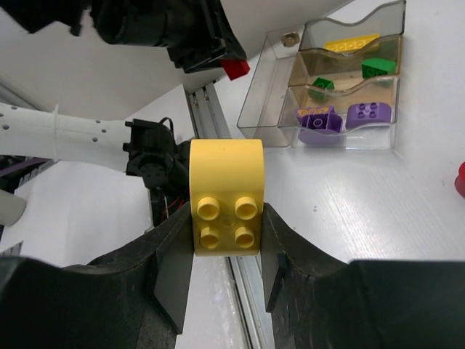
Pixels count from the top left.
<question>If the gripper traveled in a straight line from the camera to each object, which trip would be shorter, the small green brick @ (373, 67) or the yellow brick @ (227, 167)? Answer in JSON.</question>
<answer>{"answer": "the yellow brick"}</answer>
<question>Sweeping your eyes across the image from left to right, which do you reach first, the yellow brick @ (227, 167) or the small green brick @ (373, 67)? Answer in JSON.</question>
<answer>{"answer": "the yellow brick"}</answer>
<question>Suppose we store range-from-camera for the small green brick @ (373, 67) and the yellow brick @ (227, 167). Which gets the maximum of the two ranges, the yellow brick @ (227, 167) or the small green brick @ (373, 67)? Answer in JSON.</question>
<answer>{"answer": "the small green brick"}</answer>
<question>Reading the image from its right edge, does the small green brick @ (373, 67) come later than the yellow brick @ (227, 167)? Answer in JSON.</question>
<answer>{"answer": "no"}</answer>
<question>If the photo is cropped starting at the lower edge, would the small green brick @ (373, 67) be removed before the yellow brick @ (227, 167)? Answer in JSON.</question>
<answer>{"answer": "no"}</answer>
